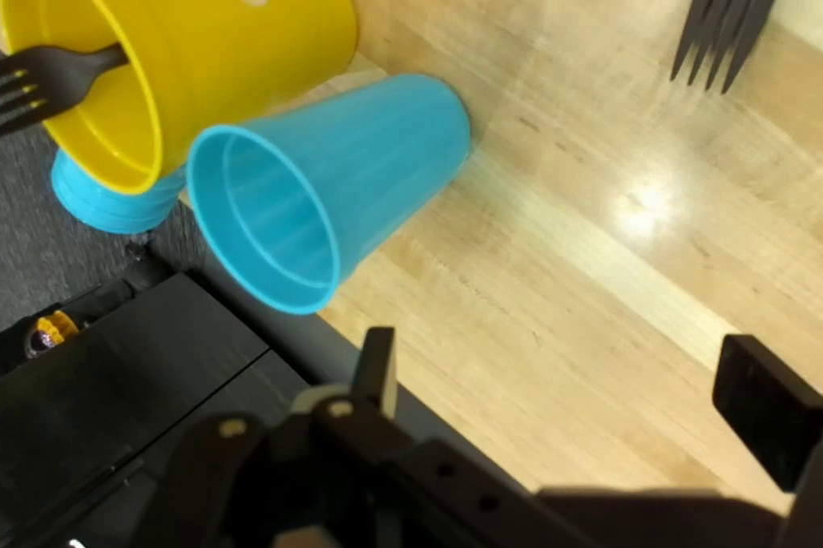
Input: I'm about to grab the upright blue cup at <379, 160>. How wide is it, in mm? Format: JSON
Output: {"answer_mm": 64}
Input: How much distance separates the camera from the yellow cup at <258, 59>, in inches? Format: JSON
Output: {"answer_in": 9}
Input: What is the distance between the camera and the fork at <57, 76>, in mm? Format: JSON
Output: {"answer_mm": 237}
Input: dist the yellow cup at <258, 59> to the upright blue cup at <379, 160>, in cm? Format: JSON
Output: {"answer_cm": 7}
